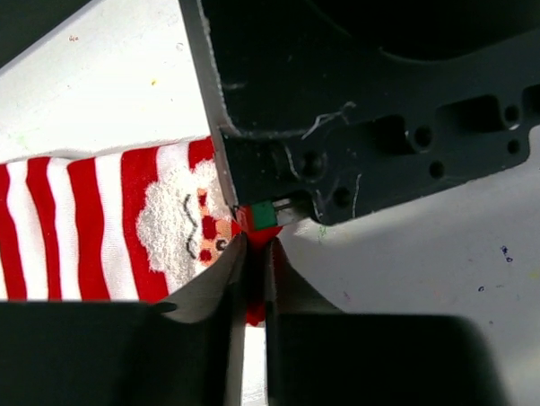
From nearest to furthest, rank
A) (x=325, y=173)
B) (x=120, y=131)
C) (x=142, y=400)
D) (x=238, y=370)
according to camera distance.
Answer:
(x=142, y=400), (x=325, y=173), (x=238, y=370), (x=120, y=131)

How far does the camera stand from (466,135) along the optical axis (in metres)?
0.07

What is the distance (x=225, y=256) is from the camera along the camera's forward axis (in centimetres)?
11.5

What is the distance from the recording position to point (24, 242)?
0.20 meters

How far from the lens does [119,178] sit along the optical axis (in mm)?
167

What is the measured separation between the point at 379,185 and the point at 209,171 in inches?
4.23

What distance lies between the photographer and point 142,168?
0.538ft

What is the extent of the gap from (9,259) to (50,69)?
109 millimetres

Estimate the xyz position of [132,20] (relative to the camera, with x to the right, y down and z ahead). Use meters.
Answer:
(-0.069, -0.091, 0.174)

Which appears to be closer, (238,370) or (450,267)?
(238,370)

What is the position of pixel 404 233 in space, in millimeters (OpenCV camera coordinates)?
(54, 12, 141)

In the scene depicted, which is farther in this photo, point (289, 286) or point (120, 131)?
point (120, 131)

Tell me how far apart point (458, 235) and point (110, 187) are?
15.5 centimetres

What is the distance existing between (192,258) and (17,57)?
15.8 cm

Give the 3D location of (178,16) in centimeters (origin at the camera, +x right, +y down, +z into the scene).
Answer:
(-4.3, -8.9, 16.6)

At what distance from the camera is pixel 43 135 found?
0.20 meters

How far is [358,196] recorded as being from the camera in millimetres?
60

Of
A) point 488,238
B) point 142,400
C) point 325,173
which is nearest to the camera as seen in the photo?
point 142,400

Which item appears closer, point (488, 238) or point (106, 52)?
point (488, 238)

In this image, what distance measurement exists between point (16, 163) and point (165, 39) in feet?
0.36

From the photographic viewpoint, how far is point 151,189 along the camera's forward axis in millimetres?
162

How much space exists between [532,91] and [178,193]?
13.1cm

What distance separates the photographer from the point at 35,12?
176 mm
